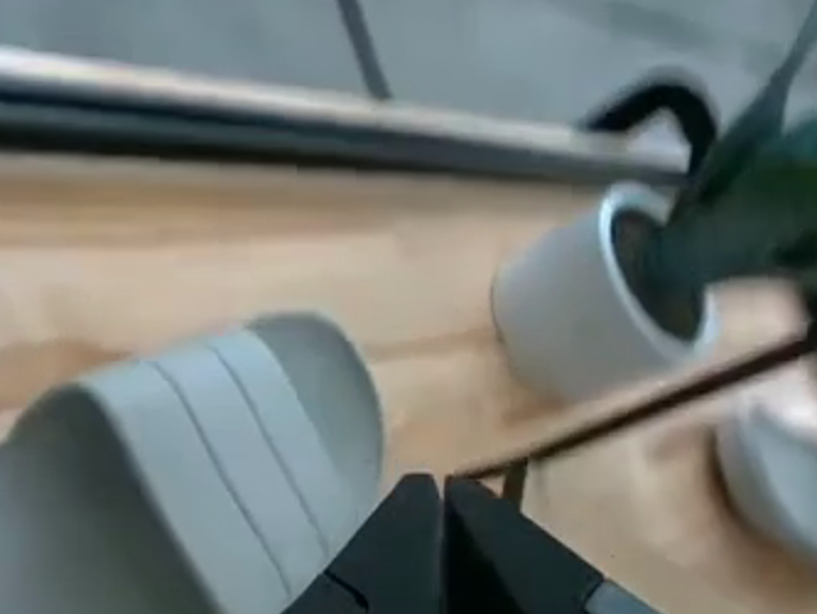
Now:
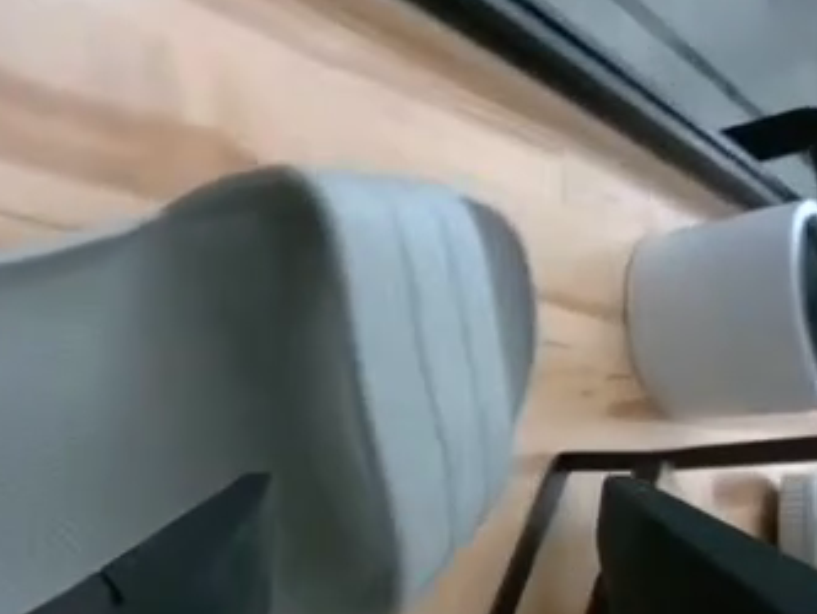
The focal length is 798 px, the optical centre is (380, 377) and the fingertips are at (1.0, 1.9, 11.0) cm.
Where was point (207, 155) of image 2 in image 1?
[57, 361]
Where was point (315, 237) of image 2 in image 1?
[106, 428]
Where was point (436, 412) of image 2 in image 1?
[248, 514]
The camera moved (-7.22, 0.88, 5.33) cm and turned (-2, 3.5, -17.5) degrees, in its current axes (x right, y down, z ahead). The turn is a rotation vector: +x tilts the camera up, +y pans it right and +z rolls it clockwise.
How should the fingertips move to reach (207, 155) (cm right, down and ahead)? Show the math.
In image 1: (57, 361)
Lens distortion: small
With the camera's turn undone = (57, 361) rotated by (2, -3.5, 17.5) degrees = (23, 226)
Disparity in x = 23 - 207 = -184 px
Pixels from centre = 23 - 380 = -357 px
Depth = (focal length * move right - pixels from centre * move ahead) / disparity = (798 * (-7.22) - (-357) * 5.33) / (-184) = (-5761.56 - (-1902.81)) / (-184) = -3858.75 / (-184) = 21.0 cm
Right of the camera = (x - centre x) * depth / focal length = (207 - 380) * 21.0 / 798 = -4.6 cm
Down from the camera = (y - centre y) * depth / focal length = (155 - 377) * 21.0 / 798 = -5.8 cm
Offset = (right, down, depth) - fingertips = (-4.6, -5.8, 21.0) - (1.0, 1.9, 11.0) = (-5.6, -7.7, 10.0) cm
Between the fingers? no
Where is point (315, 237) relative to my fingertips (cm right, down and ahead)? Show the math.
In image 1: (106, 428)
Lens distortion: small
With the camera's turn undone = (106, 428) rotated by (2, -3.5, 17.5) degrees = (52, 307)
Disparity in x = 52 - 315 = -263 px
Pixels from centre = 52 - 380 = -328 px
Depth = (focal length * move right - pixels from centre * move ahead) / disparity = (798 * (-7.22) - (-328) * 5.33) / (-263) = (-5761.56 - (-1748.24)) / (-263) = -4013.32 / (-263) = 15.3 cm
Right of the camera = (x - centre x) * depth / focal length = (315 - 380) * 15.3 / 798 = -1.2 cm
Down from the camera = (y - centre y) * depth / focal length = (237 - 377) * 15.3 / 798 = -2.7 cm
Offset = (right, down, depth) - fingertips = (-1.2, -2.7, 15.3) - (1.0, 1.9, 11.0) = (-2.2, -4.6, 4.3) cm
Between the fingers? no
